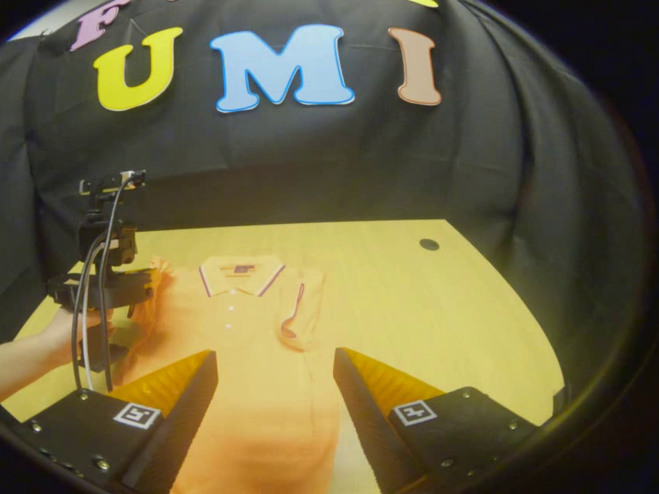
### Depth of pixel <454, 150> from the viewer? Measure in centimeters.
Approx. 62.4 centimeters.

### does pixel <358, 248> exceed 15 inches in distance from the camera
Yes.

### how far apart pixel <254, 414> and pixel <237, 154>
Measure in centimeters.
Approx. 61.9 centimeters.

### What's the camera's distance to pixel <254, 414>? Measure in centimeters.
Approx. 22.3 centimeters.

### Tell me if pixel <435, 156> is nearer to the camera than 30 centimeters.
No.

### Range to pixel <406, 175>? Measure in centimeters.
Approx. 65.5 centimeters.

